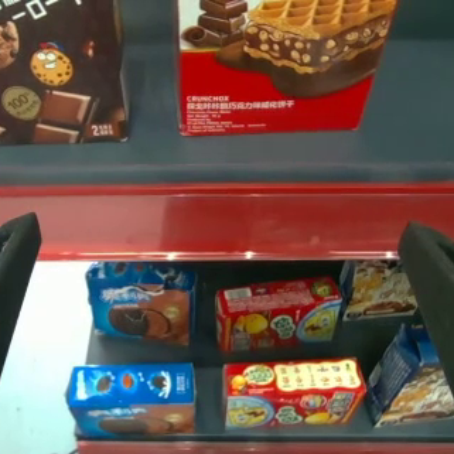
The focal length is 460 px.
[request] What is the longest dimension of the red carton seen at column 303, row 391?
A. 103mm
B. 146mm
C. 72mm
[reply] B
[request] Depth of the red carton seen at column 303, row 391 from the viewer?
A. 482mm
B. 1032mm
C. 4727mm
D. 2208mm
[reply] A
